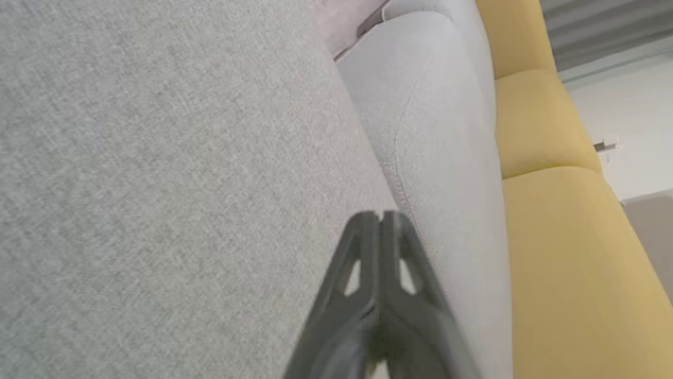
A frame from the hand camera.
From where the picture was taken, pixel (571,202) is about 4.7 ft away.
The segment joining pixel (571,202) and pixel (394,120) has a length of 3.1 ft.
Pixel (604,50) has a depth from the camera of 11.0 ft.
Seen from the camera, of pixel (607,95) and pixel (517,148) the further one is pixel (607,95).
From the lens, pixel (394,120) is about 2.3 ft away.
